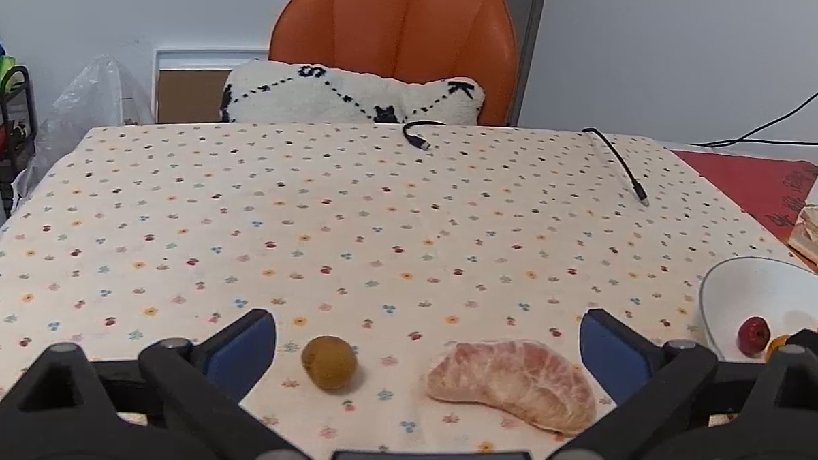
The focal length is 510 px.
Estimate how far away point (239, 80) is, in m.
0.87
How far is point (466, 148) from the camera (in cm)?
54.3
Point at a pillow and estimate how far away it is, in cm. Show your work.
Pixel: (266, 91)
Edges: (224, 90), (483, 100)
Size in pixels = √((483 - 224)² + (100 - 90)²) = 259 px
Physical size ≈ 47.6 cm
Depth = focal length · physical size / size in pixels = 510 · 47.6 / 259 = 93.7 cm
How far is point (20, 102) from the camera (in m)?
1.34
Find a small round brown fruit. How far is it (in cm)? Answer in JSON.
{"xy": [327, 359], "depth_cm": 23.3}
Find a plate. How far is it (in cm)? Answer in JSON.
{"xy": [740, 288], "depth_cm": 32.5}
